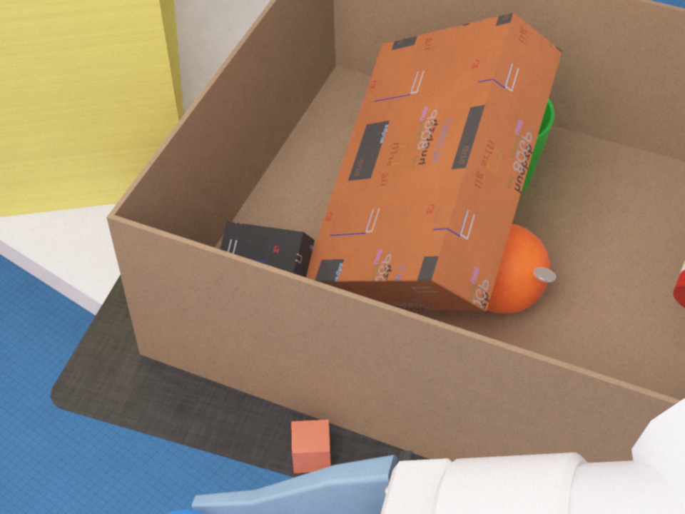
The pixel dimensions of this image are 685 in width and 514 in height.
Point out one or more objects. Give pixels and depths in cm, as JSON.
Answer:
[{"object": "coin", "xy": [544, 274], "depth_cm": 100.4}, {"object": "box", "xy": [437, 166], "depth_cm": 95.9}]

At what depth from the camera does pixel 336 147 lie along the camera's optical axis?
1197 mm

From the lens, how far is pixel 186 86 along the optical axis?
4.148ft

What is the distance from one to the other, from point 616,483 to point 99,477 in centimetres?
160.7

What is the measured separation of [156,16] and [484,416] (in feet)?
1.359

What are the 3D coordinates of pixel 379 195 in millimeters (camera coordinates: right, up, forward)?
(30, 50, 1002)

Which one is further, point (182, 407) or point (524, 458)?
point (182, 407)

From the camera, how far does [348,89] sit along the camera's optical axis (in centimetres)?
125.1

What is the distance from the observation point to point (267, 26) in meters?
1.078

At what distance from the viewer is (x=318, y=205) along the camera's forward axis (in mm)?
1147

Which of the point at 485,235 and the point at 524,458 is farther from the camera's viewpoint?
the point at 485,235

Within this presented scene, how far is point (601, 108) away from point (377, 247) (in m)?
0.320

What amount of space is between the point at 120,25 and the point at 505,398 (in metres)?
0.433

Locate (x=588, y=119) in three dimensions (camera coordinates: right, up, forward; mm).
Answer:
(235, 131, 1186)

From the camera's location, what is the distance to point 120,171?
3.702 ft

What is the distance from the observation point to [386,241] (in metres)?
0.969

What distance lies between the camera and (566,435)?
2.862ft
